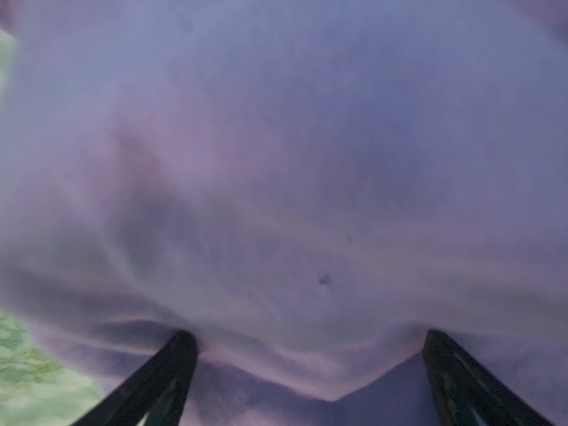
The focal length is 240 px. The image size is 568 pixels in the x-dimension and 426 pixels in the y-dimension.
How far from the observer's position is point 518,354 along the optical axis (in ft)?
0.29

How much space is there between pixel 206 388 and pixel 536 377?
14.2 cm

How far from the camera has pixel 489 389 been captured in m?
0.07

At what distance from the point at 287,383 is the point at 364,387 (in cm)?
3.5

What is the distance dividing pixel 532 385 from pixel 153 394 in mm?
140

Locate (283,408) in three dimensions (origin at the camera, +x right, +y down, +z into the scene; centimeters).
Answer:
(0.0, 8.4, 11.2)

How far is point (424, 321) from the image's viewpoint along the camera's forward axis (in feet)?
0.32

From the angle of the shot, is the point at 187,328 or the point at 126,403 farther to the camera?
the point at 187,328

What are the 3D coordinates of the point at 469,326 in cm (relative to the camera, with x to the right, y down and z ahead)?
(7.6, 4.3, 9.2)

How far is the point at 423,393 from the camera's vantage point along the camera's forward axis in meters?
0.10

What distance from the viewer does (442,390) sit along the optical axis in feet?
0.27

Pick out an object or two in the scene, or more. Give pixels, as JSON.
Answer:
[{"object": "fabric", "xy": [282, 165]}]

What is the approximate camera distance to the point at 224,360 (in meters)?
0.12

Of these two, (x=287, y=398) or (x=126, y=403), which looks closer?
(x=126, y=403)

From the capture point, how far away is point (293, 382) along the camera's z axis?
0.11 meters

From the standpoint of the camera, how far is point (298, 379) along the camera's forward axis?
0.357ft

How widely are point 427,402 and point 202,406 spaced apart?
101 millimetres
